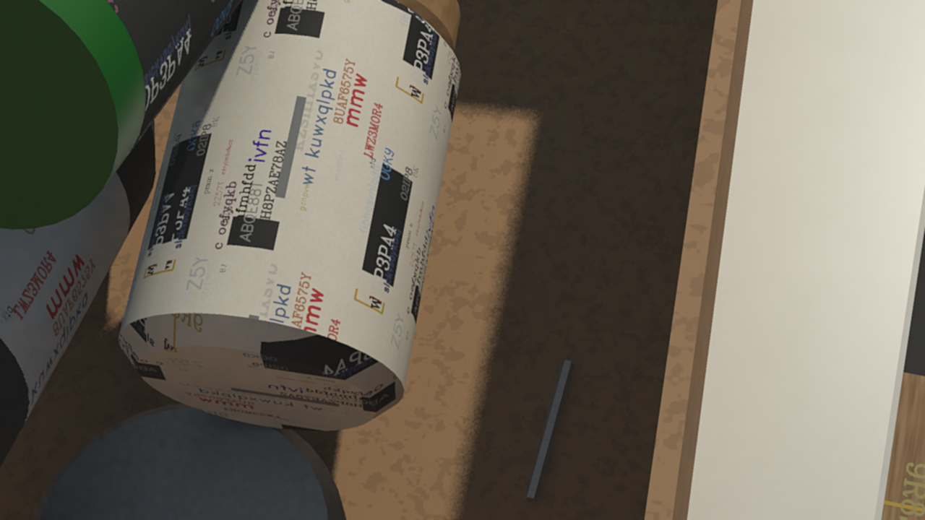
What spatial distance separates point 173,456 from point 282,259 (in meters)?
0.08

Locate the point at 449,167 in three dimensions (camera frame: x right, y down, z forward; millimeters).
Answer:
(-4, -29, 560)

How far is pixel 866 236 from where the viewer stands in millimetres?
539

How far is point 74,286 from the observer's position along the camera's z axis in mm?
465

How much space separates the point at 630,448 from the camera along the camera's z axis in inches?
19.78

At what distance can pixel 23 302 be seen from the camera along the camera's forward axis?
44.3 centimetres

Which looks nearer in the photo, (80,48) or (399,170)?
(80,48)

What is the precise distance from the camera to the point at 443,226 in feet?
1.80

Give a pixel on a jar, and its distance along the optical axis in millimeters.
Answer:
(297,212), 425 millimeters

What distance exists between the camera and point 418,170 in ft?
1.47

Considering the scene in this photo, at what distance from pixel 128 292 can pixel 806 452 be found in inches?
8.20

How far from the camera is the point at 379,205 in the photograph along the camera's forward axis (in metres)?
0.44

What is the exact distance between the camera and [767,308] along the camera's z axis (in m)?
0.53

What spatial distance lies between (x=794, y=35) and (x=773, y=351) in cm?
12.0

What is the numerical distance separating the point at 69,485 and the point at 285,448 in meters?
0.06

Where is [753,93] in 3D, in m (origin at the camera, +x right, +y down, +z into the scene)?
(0.094, -0.054, 0.572)

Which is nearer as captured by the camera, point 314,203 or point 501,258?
point 314,203

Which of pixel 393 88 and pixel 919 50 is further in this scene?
pixel 919 50
